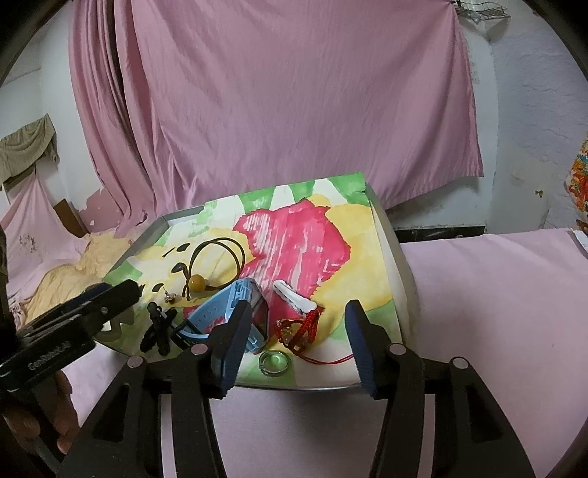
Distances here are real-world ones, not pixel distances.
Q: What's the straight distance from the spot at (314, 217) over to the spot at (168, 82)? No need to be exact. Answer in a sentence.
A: The Euclidean distance from the spot at (314, 217) to the spot at (168, 82) measures 38 inches.
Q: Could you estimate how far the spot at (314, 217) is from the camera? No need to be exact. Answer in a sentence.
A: Measured from the camera, the spot at (314, 217) is 11 inches away.
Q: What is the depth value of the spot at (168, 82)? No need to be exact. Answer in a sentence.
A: The spot at (168, 82) sits 26 inches from the camera.
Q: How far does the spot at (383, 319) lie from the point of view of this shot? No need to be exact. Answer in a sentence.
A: The depth of the spot at (383, 319) is 6 inches.
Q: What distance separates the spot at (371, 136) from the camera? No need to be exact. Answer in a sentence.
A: The camera sees the spot at (371, 136) at a depth of 30 inches.
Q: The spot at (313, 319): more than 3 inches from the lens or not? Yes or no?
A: yes
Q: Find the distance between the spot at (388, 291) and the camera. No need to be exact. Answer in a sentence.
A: The spot at (388, 291) lies at roughly 7 inches from the camera.
